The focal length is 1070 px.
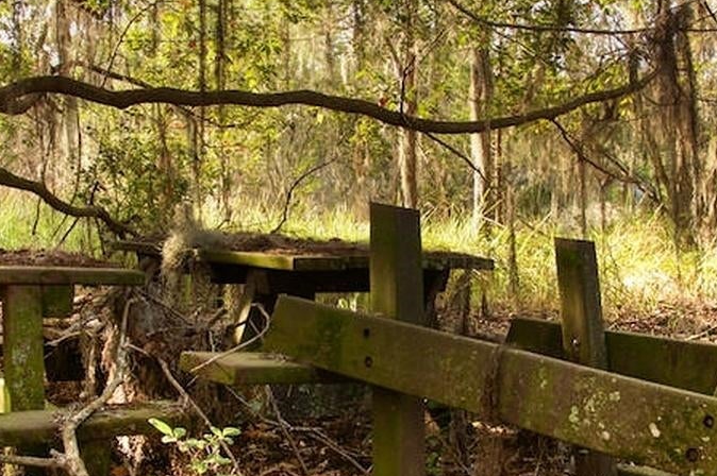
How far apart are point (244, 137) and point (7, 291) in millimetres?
12277

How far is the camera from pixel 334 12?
40.8ft

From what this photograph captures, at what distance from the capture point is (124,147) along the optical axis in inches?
398

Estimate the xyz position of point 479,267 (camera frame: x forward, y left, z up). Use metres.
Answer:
(6.62, -0.75, -0.18)

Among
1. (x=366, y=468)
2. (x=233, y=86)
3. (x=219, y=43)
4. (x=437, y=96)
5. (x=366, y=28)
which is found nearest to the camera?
(x=366, y=468)

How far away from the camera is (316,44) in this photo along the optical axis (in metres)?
18.6

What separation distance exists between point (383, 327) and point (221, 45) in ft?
15.6

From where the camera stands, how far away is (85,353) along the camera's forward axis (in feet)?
19.1

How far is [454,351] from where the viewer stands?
13.2 feet

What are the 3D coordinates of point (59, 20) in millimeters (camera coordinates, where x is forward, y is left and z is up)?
(9574, 2679, 1944)

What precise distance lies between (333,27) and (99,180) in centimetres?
423

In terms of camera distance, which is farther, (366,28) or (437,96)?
(437,96)

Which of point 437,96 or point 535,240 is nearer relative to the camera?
point 535,240

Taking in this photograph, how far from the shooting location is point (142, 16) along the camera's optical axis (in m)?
11.5

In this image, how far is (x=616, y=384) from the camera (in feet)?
11.4

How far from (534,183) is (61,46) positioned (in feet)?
63.6

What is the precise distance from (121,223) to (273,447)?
168 inches

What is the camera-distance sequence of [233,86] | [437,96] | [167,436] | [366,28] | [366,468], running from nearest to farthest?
[167,436], [366,468], [366,28], [233,86], [437,96]

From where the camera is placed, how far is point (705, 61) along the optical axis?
18.1 meters

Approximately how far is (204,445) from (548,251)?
8.96 metres

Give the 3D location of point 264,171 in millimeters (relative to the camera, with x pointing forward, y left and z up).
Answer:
(23452, 2068, 1456)

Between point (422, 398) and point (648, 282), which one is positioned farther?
point (648, 282)

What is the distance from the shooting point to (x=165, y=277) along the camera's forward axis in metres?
6.29
